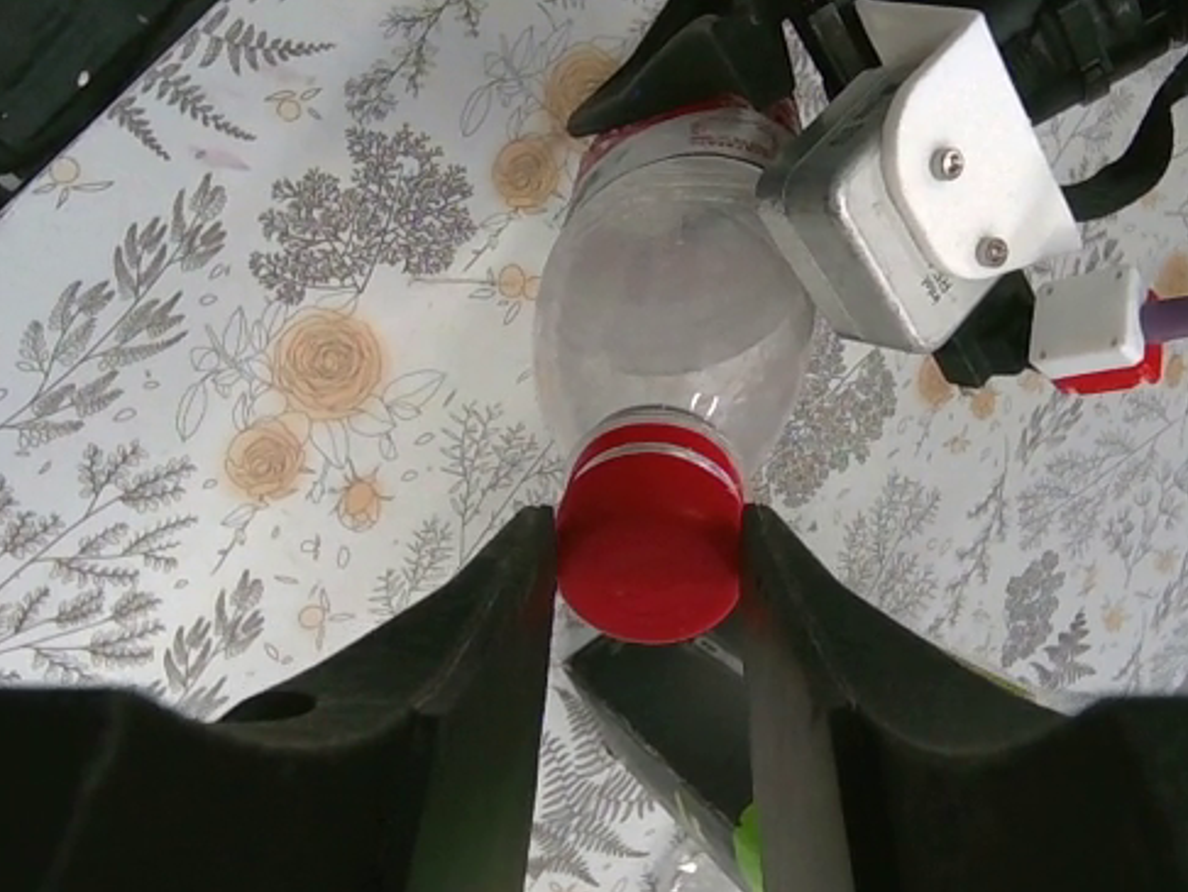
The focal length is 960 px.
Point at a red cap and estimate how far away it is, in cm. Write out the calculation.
Location: (651, 502)
Endpoints: (650, 421), (650, 643)
Size in the image = 643 − 421 = 222 px
Real size ≈ 3.6 cm
Depth = focal length × real size ÷ size in the image = 960 × 3.6 ÷ 222 = 15.6 cm
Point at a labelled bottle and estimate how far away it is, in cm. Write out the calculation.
Location: (673, 318)
Endpoints: (536, 372), (803, 372)
Size in the image = 803 − 536 = 267 px
Real size ≈ 5.6 cm
Depth = focal length × real size ÷ size in the image = 960 × 5.6 ÷ 267 = 20.1 cm
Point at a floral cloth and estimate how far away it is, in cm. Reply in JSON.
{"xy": [206, 416], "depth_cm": 33.8}
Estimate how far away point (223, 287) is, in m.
0.333
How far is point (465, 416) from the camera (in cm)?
38.4
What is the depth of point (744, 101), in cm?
23.3
